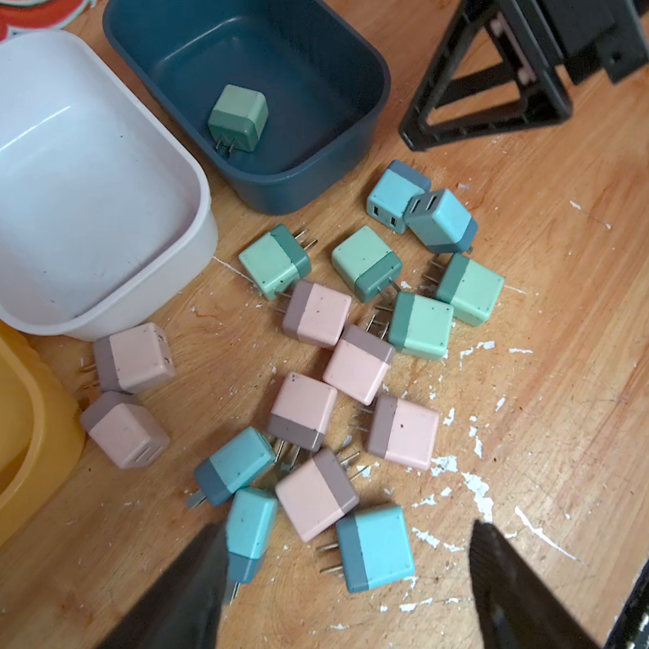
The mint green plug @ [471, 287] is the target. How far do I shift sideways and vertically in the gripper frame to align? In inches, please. In the gripper's own frame, pointing the fingers straight at the mint green plug @ [471, 287] calls for a shift of 3.9 in right and 0.8 in down.
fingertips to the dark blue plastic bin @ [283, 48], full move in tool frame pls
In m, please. Go 0.062 m left, 0.153 m up and 0.412 m forward.
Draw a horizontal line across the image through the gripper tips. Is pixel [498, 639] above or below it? Pixel [498, 639] appears below the gripper tips in the image.
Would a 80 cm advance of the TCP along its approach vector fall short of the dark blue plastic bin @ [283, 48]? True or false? false
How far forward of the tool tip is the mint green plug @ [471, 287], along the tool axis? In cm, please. Roughly 21.6 cm ahead of the tips.
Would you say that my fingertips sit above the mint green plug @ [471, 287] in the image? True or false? False.
